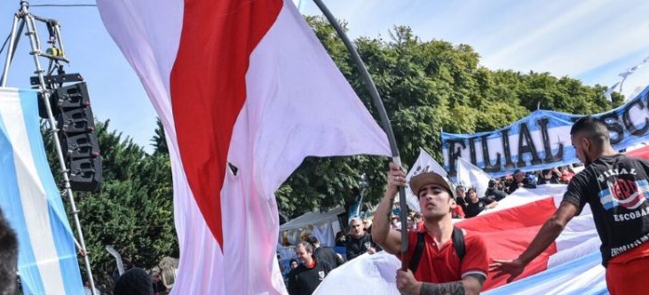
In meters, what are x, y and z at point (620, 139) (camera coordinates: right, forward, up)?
(6.82, 15.68, 0.17)

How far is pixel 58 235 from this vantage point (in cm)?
1082

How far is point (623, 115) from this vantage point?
51.1 feet

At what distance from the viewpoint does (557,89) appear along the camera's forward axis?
6619 cm

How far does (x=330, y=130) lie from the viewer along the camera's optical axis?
3720 millimetres

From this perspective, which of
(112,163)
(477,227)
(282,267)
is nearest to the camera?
(477,227)

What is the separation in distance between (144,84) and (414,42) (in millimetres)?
36054

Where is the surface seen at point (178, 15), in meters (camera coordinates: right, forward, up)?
(-0.84, 4.08, 0.76)

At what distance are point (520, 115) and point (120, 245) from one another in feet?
103

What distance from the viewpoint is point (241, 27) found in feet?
13.2

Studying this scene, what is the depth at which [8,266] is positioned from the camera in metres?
1.79

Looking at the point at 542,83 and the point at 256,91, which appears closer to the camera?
the point at 256,91

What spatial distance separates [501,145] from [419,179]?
15.8 metres

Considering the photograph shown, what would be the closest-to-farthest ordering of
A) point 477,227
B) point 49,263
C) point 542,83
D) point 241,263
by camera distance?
point 241,263, point 477,227, point 49,263, point 542,83

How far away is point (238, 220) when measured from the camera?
369 cm

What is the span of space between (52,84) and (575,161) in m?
12.4

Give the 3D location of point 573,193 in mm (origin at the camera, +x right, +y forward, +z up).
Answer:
(1449, 3978, -266)

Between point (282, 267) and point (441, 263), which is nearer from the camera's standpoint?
point (441, 263)

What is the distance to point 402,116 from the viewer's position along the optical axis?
32.1 m

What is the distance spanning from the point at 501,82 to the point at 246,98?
5393cm

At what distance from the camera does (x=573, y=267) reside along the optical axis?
719 centimetres

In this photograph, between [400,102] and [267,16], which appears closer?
[267,16]

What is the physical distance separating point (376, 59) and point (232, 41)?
30.6m
